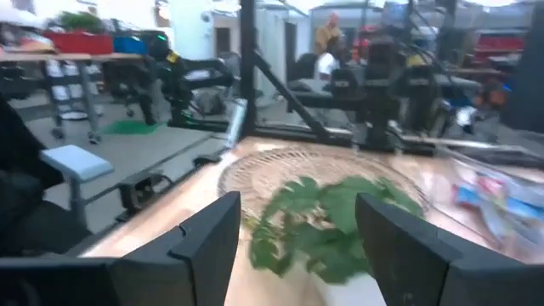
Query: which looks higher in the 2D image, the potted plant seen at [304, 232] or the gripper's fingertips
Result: the gripper's fingertips
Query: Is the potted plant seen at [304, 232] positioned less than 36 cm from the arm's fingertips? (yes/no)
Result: yes
